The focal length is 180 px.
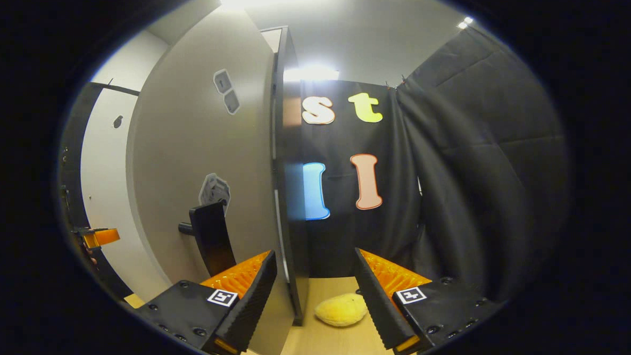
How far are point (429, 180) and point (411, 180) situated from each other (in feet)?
0.392

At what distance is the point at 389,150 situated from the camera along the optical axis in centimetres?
90.4

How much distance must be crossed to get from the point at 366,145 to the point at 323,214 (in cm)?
48.4

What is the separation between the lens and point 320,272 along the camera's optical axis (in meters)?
0.730

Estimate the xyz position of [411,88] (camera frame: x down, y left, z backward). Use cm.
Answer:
(-64.5, -60.9, -81.6)

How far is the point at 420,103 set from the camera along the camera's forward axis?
75.5 centimetres

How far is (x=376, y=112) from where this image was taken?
968 mm

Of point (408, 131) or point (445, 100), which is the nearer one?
point (445, 100)

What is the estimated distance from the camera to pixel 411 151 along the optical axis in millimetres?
882

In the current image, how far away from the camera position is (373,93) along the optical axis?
1.016m

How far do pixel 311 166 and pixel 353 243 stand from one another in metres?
0.477

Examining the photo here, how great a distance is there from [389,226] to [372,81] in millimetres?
1216

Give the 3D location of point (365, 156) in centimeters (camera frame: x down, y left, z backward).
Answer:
(-12.4, -26.2, -86.1)

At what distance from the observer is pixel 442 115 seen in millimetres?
599

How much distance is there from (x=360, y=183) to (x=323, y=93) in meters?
0.678

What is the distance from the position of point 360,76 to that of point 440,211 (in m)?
1.234

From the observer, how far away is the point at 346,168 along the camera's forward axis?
0.838 meters

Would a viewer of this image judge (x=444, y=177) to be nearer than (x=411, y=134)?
Yes

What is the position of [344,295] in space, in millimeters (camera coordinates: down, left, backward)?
(487, -109, -475)

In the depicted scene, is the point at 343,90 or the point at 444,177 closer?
the point at 444,177

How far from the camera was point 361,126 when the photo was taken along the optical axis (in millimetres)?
921
